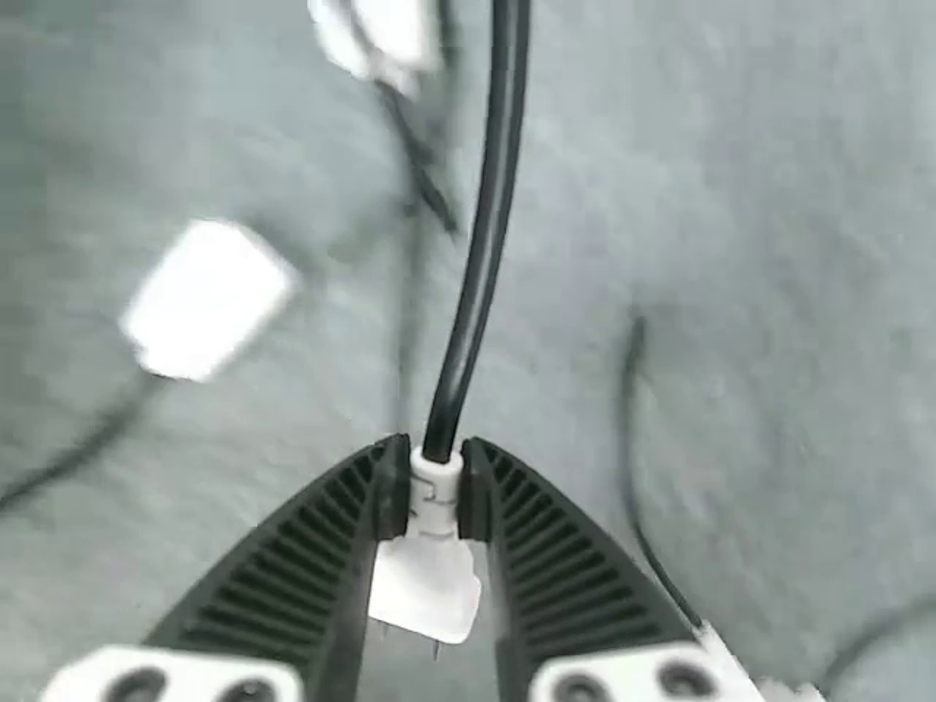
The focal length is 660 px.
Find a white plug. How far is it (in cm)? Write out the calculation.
Position in the image: (220, 284)
Edges: (142, 365), (261, 238)
Span in pixels = sqrt((261 - 142)^2 + (365 - 238)^2) = 174 px
Physical span: about 6.2 cm
Distance = focal length * physical span / span in pixels = 660 * 6.2 / 174 = 23.5 cm
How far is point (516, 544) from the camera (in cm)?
10.0
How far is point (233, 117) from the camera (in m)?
0.232
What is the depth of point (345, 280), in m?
0.242
